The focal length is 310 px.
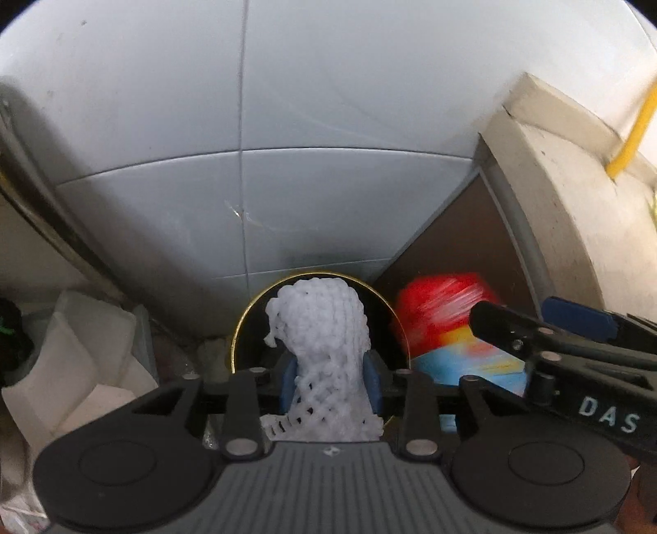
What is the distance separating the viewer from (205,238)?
11.29 inches

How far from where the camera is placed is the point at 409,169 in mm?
259

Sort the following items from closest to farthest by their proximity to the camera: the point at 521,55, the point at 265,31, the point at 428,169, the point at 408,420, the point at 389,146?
the point at 408,420, the point at 265,31, the point at 521,55, the point at 389,146, the point at 428,169

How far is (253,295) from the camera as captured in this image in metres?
0.46

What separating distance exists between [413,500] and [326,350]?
89 millimetres

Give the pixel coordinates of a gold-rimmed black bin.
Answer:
[246,324]

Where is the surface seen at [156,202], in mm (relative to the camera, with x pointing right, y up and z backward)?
(-144, 67, -216)

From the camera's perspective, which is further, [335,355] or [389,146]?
[389,146]

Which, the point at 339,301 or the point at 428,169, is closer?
the point at 339,301

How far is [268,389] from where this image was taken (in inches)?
3.78

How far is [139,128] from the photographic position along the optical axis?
0.482 feet

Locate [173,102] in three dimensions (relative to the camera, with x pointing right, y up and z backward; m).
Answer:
(-0.093, 0.108, -0.140)

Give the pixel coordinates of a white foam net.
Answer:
(324, 341)

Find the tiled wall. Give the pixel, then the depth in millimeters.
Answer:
(287, 102), 168 millimeters

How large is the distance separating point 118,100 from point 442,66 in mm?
202

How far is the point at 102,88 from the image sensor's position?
0.358 ft

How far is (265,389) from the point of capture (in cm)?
9.6

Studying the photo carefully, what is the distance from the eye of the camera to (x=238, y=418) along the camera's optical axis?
2.73 inches

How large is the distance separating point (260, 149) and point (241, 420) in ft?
0.62
